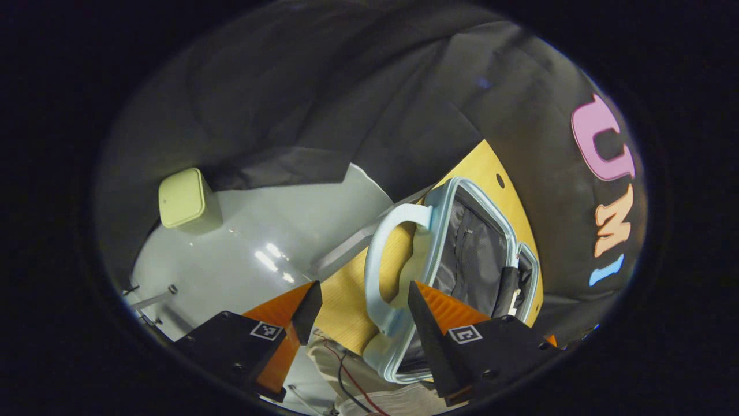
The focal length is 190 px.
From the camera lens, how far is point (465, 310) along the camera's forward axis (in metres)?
0.087

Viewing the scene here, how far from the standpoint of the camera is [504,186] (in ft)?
1.645

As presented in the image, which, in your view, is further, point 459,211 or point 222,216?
point 222,216

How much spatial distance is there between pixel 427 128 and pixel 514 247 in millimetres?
635

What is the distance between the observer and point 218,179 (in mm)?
574

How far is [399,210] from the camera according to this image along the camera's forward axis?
16.8cm

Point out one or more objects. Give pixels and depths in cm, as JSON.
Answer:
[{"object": "grey floor", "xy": [254, 242], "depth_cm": 72.6}]

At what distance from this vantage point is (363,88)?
19.88 inches

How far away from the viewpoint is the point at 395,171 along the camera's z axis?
3.162 feet

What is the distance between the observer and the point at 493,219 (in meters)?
0.247

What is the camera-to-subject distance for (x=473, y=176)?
0.381 m

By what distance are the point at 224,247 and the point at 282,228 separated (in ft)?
1.038

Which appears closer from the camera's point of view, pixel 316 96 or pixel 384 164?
pixel 316 96

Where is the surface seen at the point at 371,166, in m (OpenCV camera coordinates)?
(0.011, -0.290, 1.045)

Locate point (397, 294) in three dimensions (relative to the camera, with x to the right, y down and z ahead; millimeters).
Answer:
(30, 103, 180)

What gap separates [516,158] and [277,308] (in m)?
0.798

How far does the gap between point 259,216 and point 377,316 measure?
836mm

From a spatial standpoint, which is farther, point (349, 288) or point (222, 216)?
point (222, 216)
